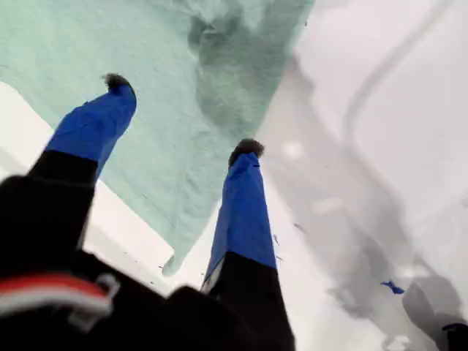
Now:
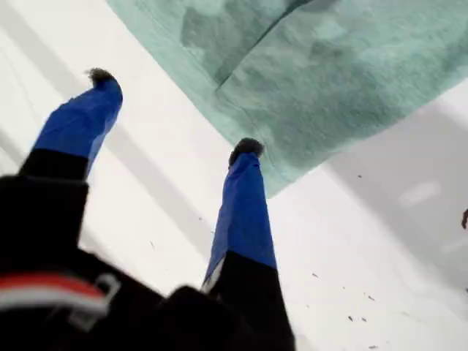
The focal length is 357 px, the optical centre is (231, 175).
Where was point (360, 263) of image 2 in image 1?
[200, 241]
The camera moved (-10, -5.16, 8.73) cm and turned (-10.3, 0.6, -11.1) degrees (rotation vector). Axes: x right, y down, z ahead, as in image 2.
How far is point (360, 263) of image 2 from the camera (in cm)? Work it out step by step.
Match in image 1: (200, 241)
Lens distortion: small
Without the rotation = (200, 241) rotated by (10.3, -0.6, 11.1) degrees = (191, 169)
Shift in x = 191 - 360 = -169 px
Pixels from centre = 191 - 231 = -40 px
Depth = (focal length * move right - pixels from centre * move ahead) / shift = (357 * (-10) - (-40) * 8.73) / (-169) = (-3570 - (-349.2)) / (-169) = -3220.8 / (-169) = 19.1 cm
